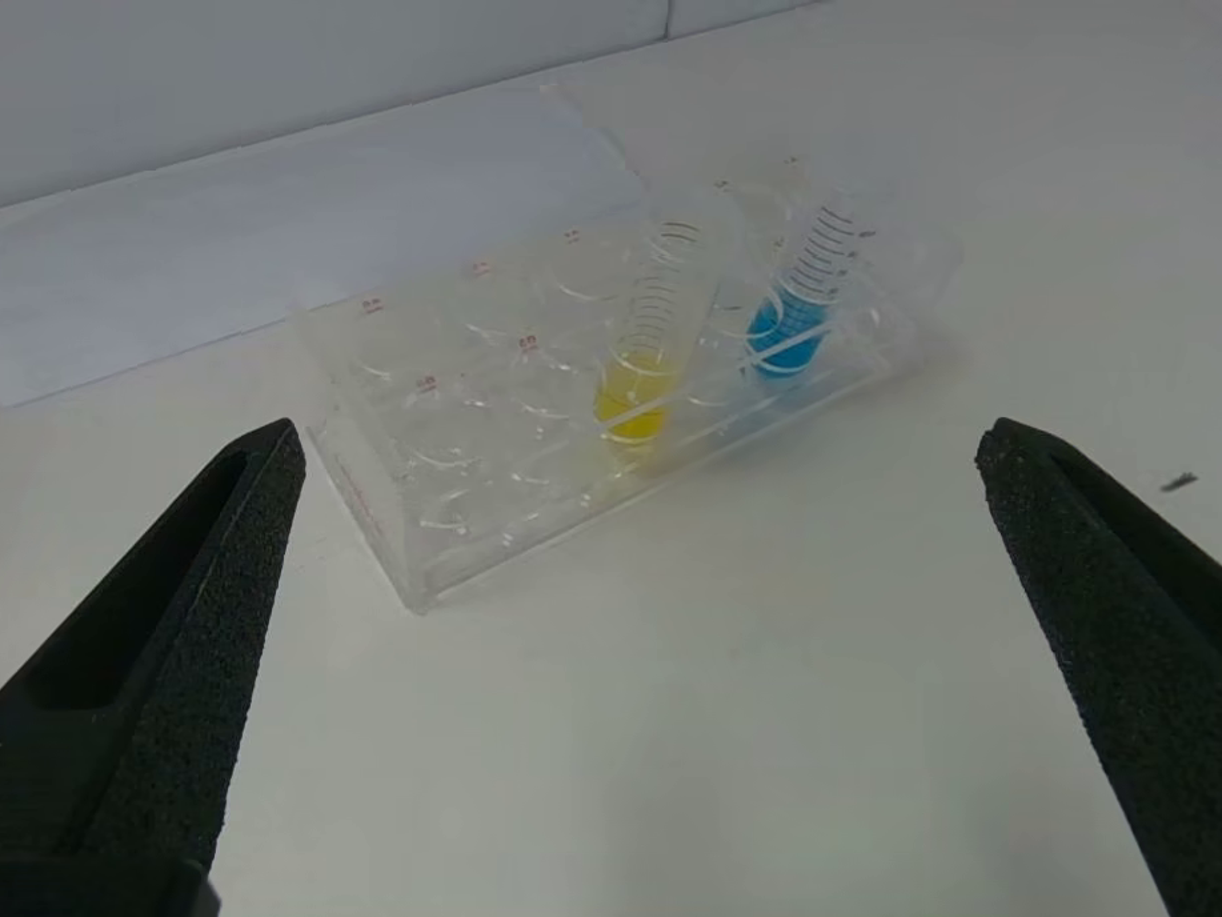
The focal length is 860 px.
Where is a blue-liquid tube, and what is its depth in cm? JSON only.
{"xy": [822, 244], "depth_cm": 28.5}
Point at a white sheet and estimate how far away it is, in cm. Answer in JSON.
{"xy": [171, 257], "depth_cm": 36.6}
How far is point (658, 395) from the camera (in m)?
0.300
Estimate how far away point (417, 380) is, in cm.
26.5
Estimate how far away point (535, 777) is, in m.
0.273
